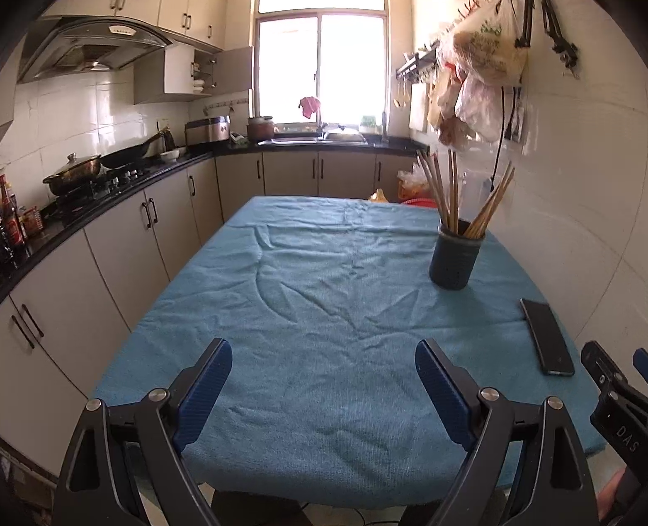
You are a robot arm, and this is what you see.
Q: Estimate the camera's range to pixel column 132, row 121. Use cm.
A: 118.2 cm
Q: Estimate, in the real 3D scene, the distance from pixel column 316, row 317 to pixel column 227, row 184. Use cm.
A: 161.1 cm
Q: Next: pixel column 282, row 214 or pixel column 230, row 243, which is closer to the camera?
A: pixel column 230, row 243
Q: the depth at pixel column 425, row 63, in cm?
A: 110.1 cm
Q: What's the range from the camera to pixel column 378, row 163, in cm?
A: 150.9 cm
Q: In this picture, how far from the camera is pixel column 227, row 184, in cm?
A: 165.6 cm
Q: Please tell me the depth of pixel column 316, row 317 as seen from the camera. Use cm.
A: 33.2 cm
